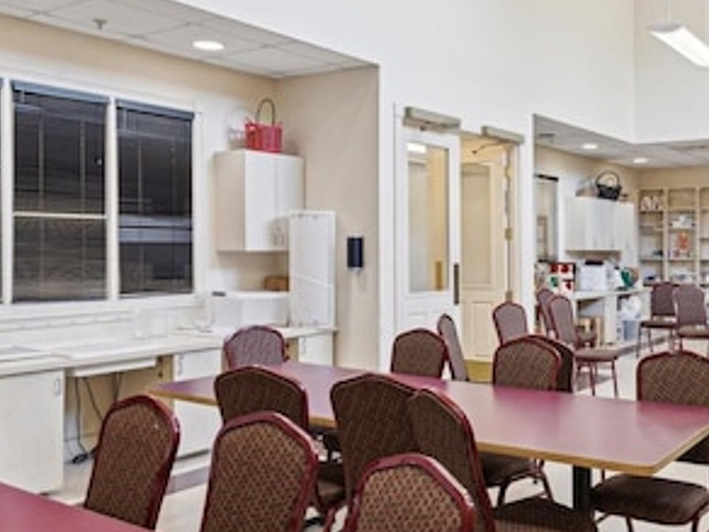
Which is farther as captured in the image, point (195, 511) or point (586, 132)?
point (586, 132)

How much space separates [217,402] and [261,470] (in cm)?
142

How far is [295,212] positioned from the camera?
244 inches

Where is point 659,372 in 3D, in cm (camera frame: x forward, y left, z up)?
(333, -137, -48)

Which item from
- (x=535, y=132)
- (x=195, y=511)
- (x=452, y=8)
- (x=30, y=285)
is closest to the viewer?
(x=195, y=511)

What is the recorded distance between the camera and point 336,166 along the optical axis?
6.20m

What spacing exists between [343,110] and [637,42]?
5089 mm

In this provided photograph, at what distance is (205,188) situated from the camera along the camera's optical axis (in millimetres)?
6150

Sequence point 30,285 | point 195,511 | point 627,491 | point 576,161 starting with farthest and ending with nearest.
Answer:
1. point 576,161
2. point 30,285
3. point 195,511
4. point 627,491

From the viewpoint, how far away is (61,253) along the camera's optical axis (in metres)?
5.46

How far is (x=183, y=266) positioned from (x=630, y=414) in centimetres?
388

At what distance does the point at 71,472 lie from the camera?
205 inches

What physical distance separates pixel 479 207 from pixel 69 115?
12.8 ft

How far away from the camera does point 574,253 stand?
998cm

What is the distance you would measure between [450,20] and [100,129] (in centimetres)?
294

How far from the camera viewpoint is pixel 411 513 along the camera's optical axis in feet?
5.22

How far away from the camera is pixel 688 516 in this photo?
2.61 m

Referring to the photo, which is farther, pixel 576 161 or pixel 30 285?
pixel 576 161

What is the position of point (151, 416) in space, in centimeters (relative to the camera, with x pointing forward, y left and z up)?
(238, 55, -43)

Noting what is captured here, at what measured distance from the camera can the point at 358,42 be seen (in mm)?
5818

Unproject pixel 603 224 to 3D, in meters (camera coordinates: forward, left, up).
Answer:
(10.06, -3.34, 0.56)

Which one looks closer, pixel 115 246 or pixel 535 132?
pixel 115 246

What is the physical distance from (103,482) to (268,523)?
720 millimetres
